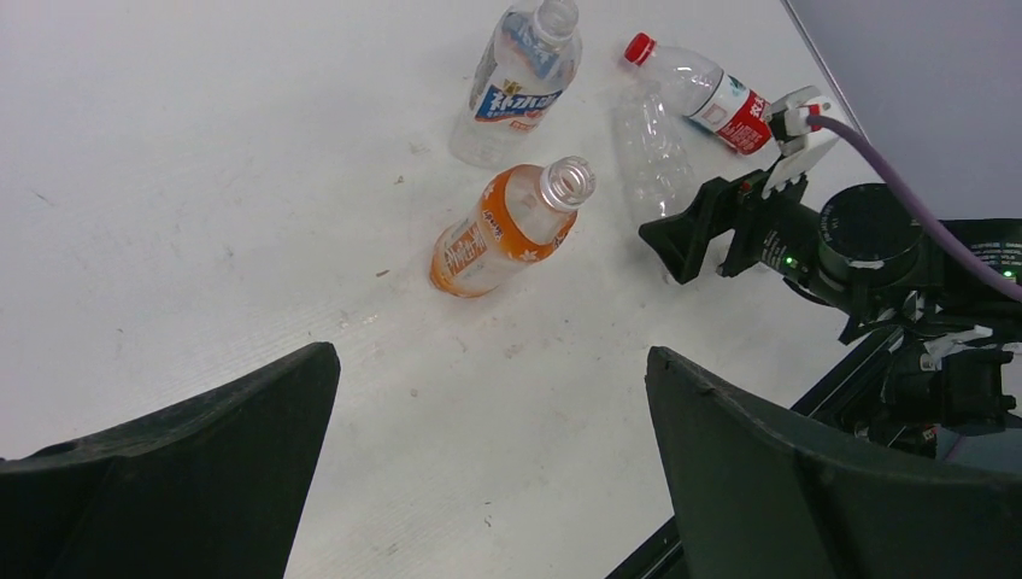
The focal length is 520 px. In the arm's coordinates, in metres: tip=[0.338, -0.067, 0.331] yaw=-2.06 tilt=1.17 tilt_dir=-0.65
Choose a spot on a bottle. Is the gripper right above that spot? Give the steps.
Bottle: at (516, 226)
Going straight down, the gripper lands at: (369, 402)
Error right in the picture: about 0.063 m
Error up in the picture: about 0.101 m
Picture right, in the arm's axes = (cos(yaw), sin(yaw)) = (cos(-2.06), sin(-2.06)) = (-0.470, -0.883)
Picture up, in the arm's axes = (-sin(yaw), cos(yaw)) = (0.883, -0.470)
Move = error right * picture right + error up * picture up = 0.063 * (-0.470, -0.883) + 0.101 * (0.883, -0.470) = (0.060, -0.103) m
Goal = tip + move = (0.338, -0.067) + (0.060, -0.103) = (0.398, -0.170) m
Length of the move = sqrt(0.060^2 + (-0.103)^2) = 0.119 m
Lined up (within 0.02 m)? 0.119 >= 0.02, so no
